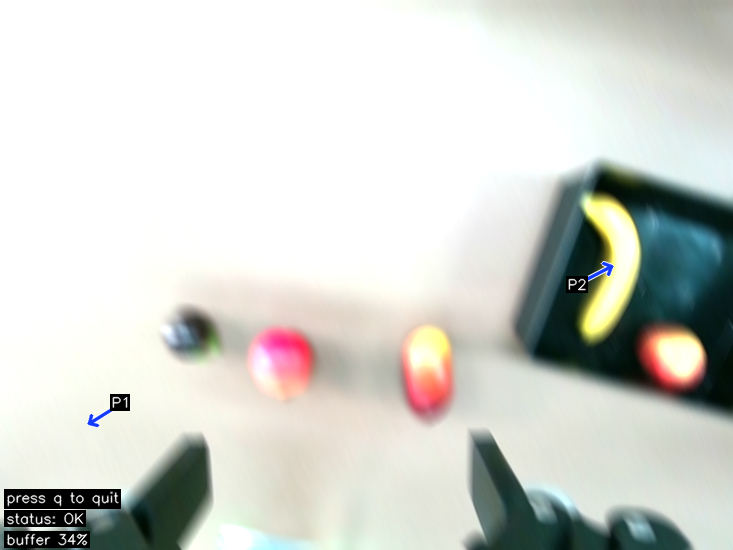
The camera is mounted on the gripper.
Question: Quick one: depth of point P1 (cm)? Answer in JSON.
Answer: {"value_cm": 65.9}

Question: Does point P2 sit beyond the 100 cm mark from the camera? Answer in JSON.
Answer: {"value": false}

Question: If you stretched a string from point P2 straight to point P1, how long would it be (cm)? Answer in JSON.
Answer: {"value_cm": 77.3}

